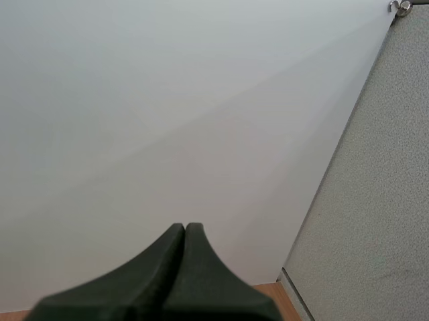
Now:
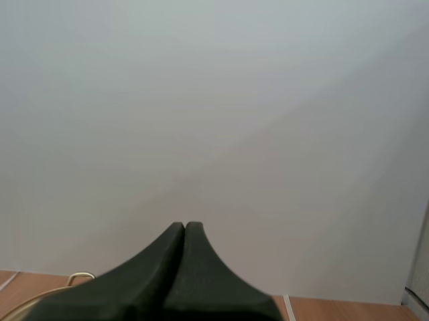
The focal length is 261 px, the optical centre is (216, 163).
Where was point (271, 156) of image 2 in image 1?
[164, 180]
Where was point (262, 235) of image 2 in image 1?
hidden
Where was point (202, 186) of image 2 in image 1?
[79, 217]
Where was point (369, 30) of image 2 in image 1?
[282, 43]
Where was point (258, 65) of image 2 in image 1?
[145, 75]
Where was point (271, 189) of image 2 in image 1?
[165, 212]
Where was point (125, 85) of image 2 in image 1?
out of view
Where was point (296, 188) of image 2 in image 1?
[193, 210]
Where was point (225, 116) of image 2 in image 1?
[102, 137]
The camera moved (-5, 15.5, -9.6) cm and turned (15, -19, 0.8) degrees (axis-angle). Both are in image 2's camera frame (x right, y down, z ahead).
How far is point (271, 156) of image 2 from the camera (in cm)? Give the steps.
Same point in image 1: (164, 180)
Lens distortion: small
Corrected for the turn = (164, 180) rotated by (-15, 19, -0.8) degrees = (252, 252)
Disparity in y = 252 - 156 = 96 px
Pixels from centre = 252 - 163 = 89 px
Depth = (focal length * move down - pixels from centre * move ahead) / disparity = (261 * 15.5 - 89 * (-9.6)) / 96 = (4045.5 - (-854.4)) / 96 = 4899.9 / 96 = 51.0 cm
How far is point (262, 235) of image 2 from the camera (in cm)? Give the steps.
Same point in image 1: hidden, so can't triangulate
Depth by eye: about 55.5 cm
